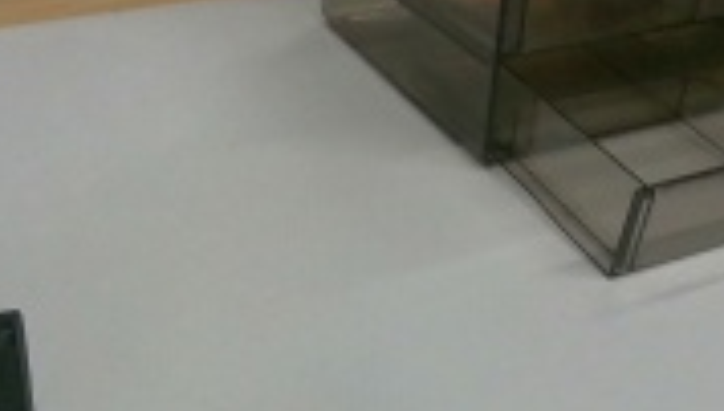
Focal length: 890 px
Operator: Which of the two, the surface at (290, 54) or the surface at (465, 319), is further from the camera?
A) the surface at (465, 319)
B) the surface at (290, 54)
Robot: B)
Operator: Which of the two, the surface at (258, 79) or the surface at (563, 136), is further from the camera?
A) the surface at (563, 136)
B) the surface at (258, 79)
Robot: B)
Operator: Which of the two, the surface at (412, 221) or the surface at (144, 408), is further from the camera?
A) the surface at (412, 221)
B) the surface at (144, 408)
Robot: A)
Operator: What depth would a depth sensor at the camera report for the surface at (506, 189)?
A) 29.1 cm
B) 15.4 cm
Robot: A)
Operator: Q: distance between the surface at (506, 189) and the surface at (258, 79)?
A) 11.3 cm
B) 6.9 cm
Robot: A)
Operator: Checking: how far is the surface at (465, 319) from the surface at (563, 136)?
A) 6.9 cm
B) 11.4 cm
Robot: A)
